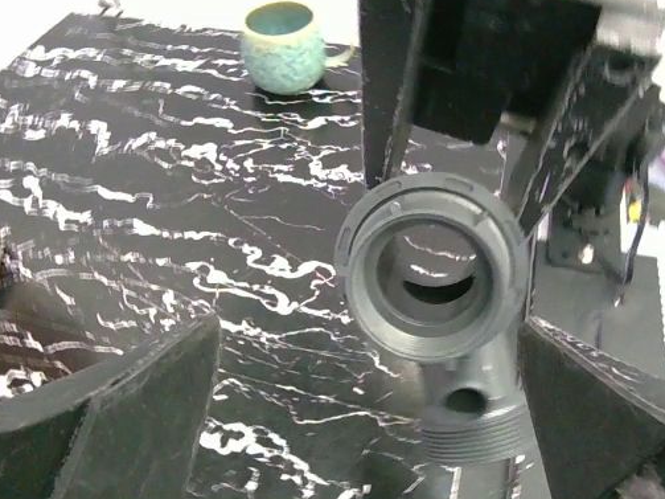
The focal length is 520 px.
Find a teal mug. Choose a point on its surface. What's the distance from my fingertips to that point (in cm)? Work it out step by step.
Where the fingertips would meet: at (366, 328), depth ~ 14.9 cm
Teal mug: at (286, 45), depth ~ 60.3 cm
Forward = object depth - fingertip depth = 60.3 - 14.9 = 45.4 cm
Right of the fingertips ~ -10.0 cm
Down from the fingertips ~ -27.3 cm
Straight-line distance = sqrt(forward**2 + right**2 + down**2) = sqrt(45.4**2 + (-10.0)**2 + (-27.3)**2) = 53.9 cm
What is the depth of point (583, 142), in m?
0.175
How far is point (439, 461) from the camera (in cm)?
22.3
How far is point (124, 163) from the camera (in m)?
0.594
